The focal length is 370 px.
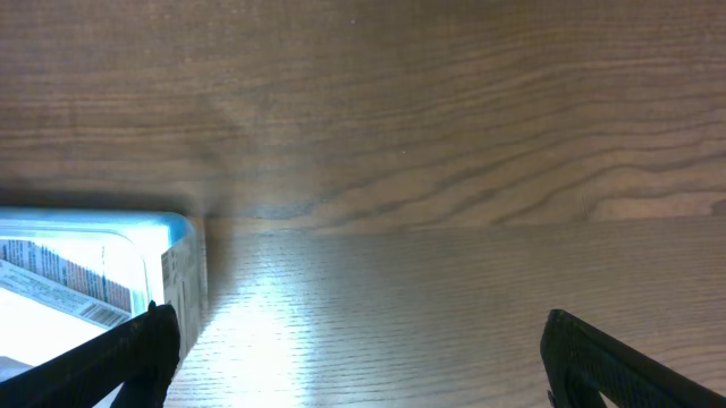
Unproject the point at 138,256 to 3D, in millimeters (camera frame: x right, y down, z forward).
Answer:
(-149, 37, 246)

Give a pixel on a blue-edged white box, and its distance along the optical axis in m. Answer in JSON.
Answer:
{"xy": [101, 272], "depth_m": 0.250}

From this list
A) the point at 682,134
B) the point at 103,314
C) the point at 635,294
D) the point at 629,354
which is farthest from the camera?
the point at 635,294

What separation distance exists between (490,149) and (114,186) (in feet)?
0.941

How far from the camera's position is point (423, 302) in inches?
11.84

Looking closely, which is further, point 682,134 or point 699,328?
point 699,328

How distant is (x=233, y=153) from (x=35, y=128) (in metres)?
0.143

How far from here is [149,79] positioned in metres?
0.264

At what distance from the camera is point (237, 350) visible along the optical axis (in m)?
0.302

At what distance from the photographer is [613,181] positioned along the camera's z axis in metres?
0.289

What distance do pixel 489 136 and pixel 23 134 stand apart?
0.345m

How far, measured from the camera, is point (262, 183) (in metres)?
0.279

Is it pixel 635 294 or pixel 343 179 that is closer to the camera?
pixel 343 179

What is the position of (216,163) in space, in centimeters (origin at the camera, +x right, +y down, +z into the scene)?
(-10.8, -2.9, 27.6)

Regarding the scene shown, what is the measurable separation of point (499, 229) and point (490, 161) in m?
0.055

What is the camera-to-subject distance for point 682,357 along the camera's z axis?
0.318 metres

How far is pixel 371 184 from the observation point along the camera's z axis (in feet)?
0.927

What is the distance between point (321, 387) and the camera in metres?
0.310
